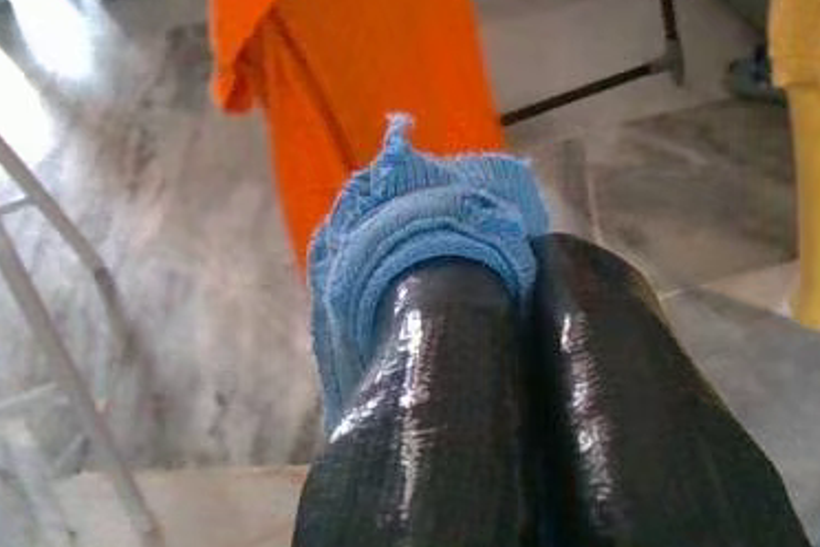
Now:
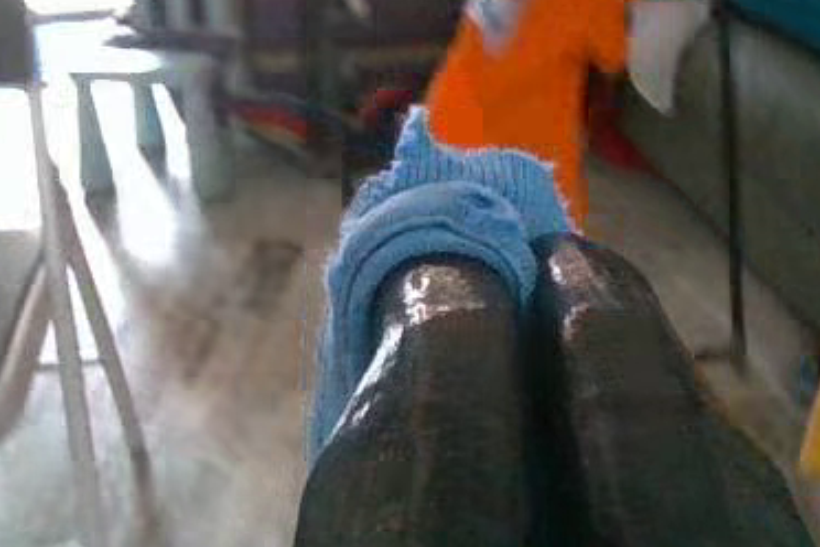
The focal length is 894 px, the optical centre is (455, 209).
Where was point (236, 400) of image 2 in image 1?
[185, 202]
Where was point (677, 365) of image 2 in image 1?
on the gripper
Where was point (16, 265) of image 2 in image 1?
out of view
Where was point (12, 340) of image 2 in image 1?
out of view
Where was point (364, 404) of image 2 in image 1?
on the gripper
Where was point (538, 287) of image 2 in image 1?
on the gripper
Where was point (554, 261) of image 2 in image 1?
on the gripper
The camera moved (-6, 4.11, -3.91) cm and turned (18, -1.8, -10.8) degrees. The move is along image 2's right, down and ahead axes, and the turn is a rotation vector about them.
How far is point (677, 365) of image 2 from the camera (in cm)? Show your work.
In image 1: it moves with the camera, so can't triangulate
Estimated depth ~ 7.0 cm
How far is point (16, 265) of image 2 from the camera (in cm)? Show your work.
In image 1: out of view, so can't triangulate
Estimated depth ~ 84.3 cm
